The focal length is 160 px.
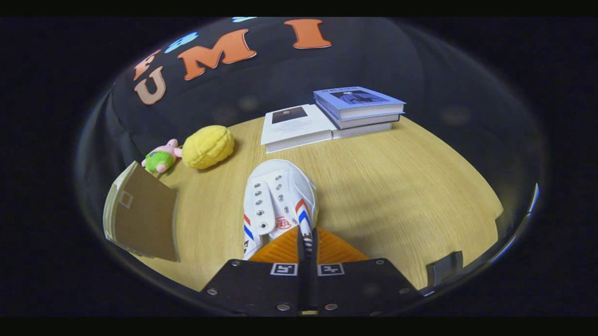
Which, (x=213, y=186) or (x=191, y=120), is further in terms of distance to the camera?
(x=191, y=120)

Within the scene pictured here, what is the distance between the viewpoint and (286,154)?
0.326 m

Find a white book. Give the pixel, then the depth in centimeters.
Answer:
(294, 126), 36.3 centimeters

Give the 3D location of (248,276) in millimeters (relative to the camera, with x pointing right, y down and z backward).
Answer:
(-27, 57, -63)

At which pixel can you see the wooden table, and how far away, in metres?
[407, 186], 0.203 metres

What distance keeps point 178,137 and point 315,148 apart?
2.262 ft

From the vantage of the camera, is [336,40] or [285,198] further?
[336,40]

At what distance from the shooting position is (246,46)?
38.9 centimetres

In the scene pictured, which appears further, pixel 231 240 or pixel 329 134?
pixel 329 134

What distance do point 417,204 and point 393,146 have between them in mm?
141

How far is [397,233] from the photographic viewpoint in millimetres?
159

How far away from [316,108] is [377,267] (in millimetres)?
445

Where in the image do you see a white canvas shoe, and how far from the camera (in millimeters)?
[277,201], 153 millimeters

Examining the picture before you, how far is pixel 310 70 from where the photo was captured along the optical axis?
1.597 ft

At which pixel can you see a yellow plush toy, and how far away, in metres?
[208,146], 0.294 metres

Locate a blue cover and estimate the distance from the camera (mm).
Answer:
(361, 108), 277 mm

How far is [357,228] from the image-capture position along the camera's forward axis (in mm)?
184

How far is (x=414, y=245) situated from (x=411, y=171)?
134mm

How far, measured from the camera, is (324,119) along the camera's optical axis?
1.190 ft

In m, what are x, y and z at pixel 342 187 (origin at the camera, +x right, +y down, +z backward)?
(0.068, 0.031, -0.238)

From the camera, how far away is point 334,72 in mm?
494

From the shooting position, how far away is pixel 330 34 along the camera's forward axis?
1.260 ft

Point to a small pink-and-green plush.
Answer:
(162, 157)
